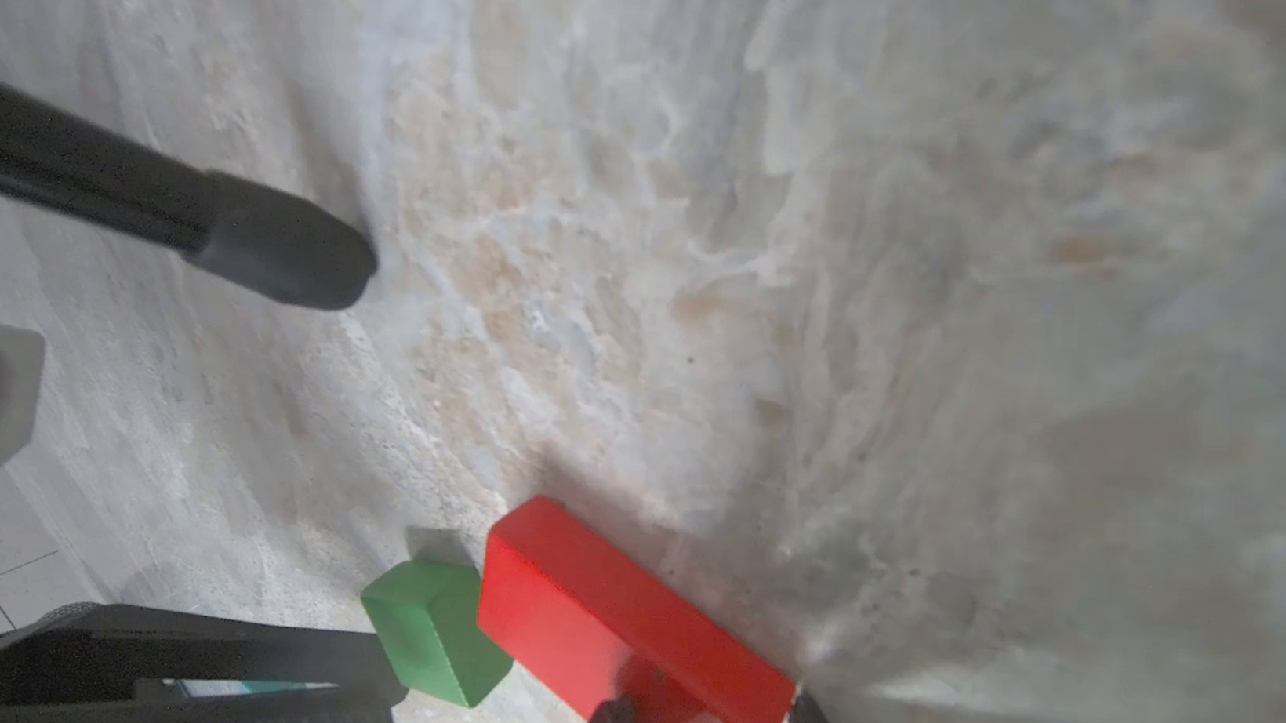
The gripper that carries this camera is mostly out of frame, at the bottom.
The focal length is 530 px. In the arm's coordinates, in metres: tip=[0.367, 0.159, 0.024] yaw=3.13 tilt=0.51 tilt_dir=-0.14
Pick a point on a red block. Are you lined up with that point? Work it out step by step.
Red block: at (626, 623)
Where the gripper would land: (710, 715)
Gap right in the picture ≈ -0.016 m
Gap up in the picture ≈ 0.014 m
Picture right, in the arm's axes = (cos(yaw), sin(yaw)) = (cos(3.13), sin(3.13)) = (-1.000, 0.012)
Picture up, in the arm's axes = (-sin(yaw), cos(yaw)) = (-0.012, -1.000)
Move = gap right × picture right + gap up × picture up = -0.016 × (-1.000, 0.012) + 0.014 × (-0.012, -1.000) = (0.016, -0.014) m
New position = tip + move = (0.367, 0.159) + (0.016, -0.014) = (0.383, 0.145) m
Length of the move = √(0.016² + (-0.014)²) = 0.021 m
Lined up (within 0.02 m)? 0.021 ≥ 0.02, so no
